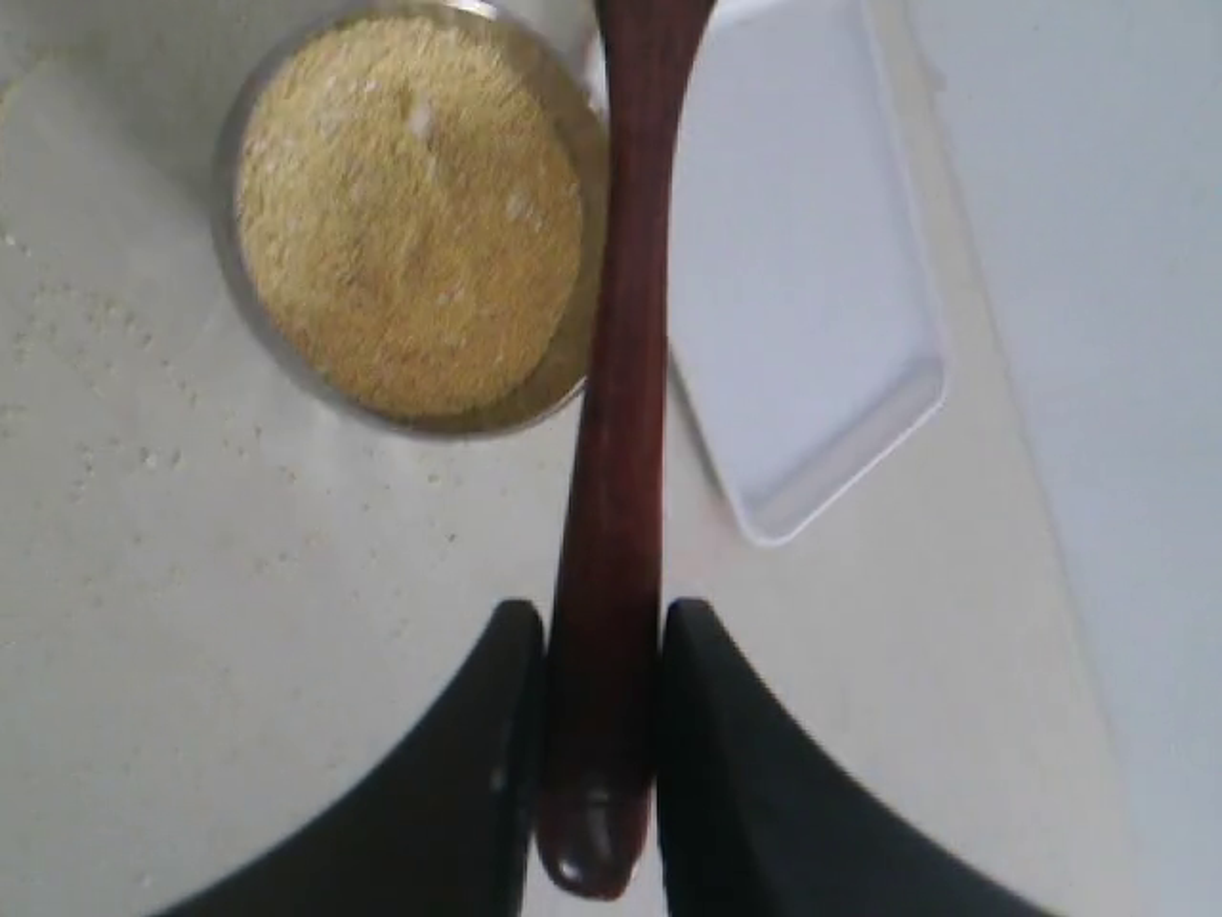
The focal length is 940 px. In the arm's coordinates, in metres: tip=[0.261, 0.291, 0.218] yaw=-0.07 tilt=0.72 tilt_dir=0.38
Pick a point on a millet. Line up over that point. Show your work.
Millet: at (409, 209)
Going straight down, the gripper lands at: (146, 475)
Offset right in the image ≈ 0.069 m
Offset up in the image ≈ 0.086 m
Image right, in the arm's axes = (cos(yaw), sin(yaw)) = (cos(-0.07), sin(-0.07)) = (0.998, -0.070)
Image up, in the arm's axes = (-sin(yaw), cos(yaw)) = (0.070, 0.998)
Move = offset right · image right + offset up · image up = 0.069 · (0.998, -0.070) + 0.086 · (0.070, 0.998) = (0.075, 0.081) m
New position = tip + move = (0.261, 0.291) + (0.075, 0.081) = (0.336, 0.372) m
Length of the move = √(0.075² + 0.081²) = 0.110 m
Lined up already (within 0.02 m)? 0.110 ≥ 0.02, so no
